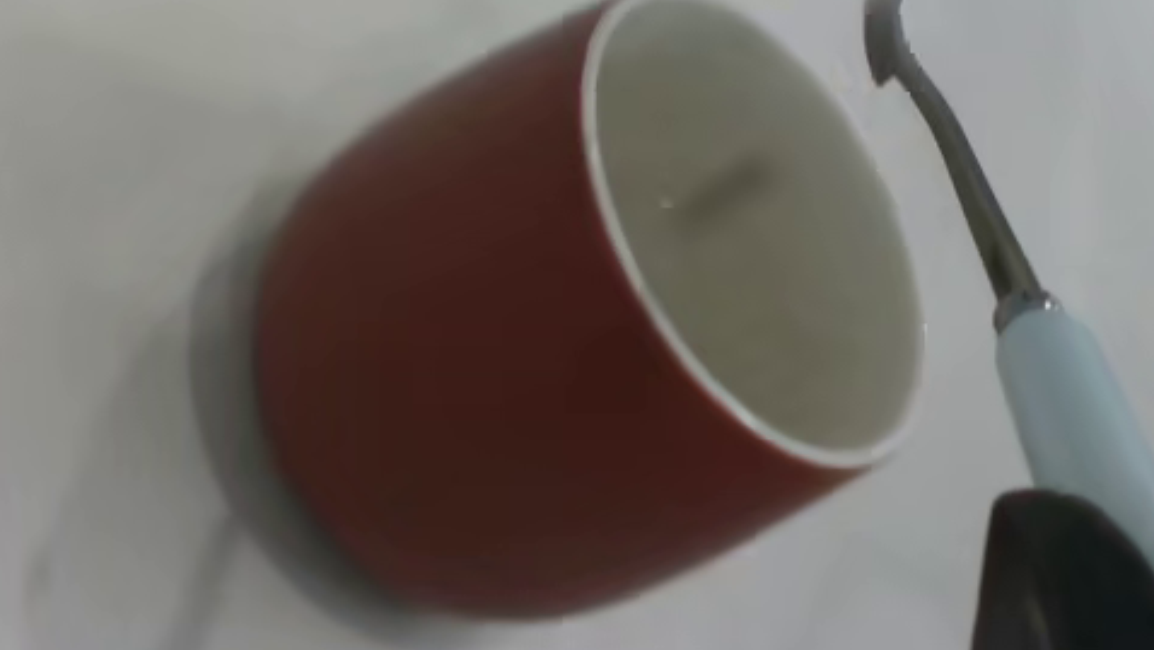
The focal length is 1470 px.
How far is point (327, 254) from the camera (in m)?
0.234
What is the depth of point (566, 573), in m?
0.232
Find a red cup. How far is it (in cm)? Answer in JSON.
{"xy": [592, 320], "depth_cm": 20.0}
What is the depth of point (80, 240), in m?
0.245
